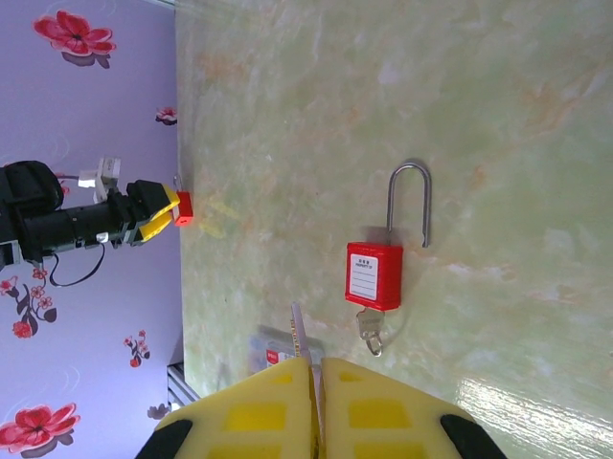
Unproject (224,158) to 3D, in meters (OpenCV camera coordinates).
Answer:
(-0.113, -0.097, 0.499)

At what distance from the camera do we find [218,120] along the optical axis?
51.3cm

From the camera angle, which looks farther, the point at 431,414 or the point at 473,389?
the point at 473,389

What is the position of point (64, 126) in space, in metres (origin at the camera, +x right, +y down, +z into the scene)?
(-0.420, -0.178, 0.634)

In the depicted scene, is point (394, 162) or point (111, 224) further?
point (111, 224)

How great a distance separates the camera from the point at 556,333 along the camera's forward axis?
0.624 feet

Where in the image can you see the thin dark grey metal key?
(298, 330)

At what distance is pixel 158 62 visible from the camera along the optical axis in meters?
0.72

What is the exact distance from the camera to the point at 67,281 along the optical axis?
640 millimetres

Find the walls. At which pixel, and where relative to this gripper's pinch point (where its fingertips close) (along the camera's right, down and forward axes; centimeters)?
(86, 115), offset (-39.5, -24.0, 56.0)

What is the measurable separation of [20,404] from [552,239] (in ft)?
2.56

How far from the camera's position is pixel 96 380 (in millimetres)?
669

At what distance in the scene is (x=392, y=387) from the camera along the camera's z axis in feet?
0.24

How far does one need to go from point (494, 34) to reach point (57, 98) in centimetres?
68.6

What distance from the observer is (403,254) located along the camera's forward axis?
0.27 m

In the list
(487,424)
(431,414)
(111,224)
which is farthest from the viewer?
(111,224)

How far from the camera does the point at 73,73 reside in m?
0.64

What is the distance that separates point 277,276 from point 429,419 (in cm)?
34.6

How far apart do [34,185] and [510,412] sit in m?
0.56
